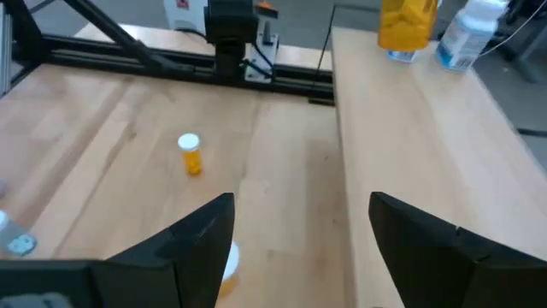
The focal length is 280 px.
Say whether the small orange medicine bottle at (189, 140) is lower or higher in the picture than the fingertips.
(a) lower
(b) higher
b
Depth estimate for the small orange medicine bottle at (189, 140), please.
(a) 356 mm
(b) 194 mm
a
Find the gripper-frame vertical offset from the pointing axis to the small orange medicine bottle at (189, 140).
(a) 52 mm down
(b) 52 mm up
a
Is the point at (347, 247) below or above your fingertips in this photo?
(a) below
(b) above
a
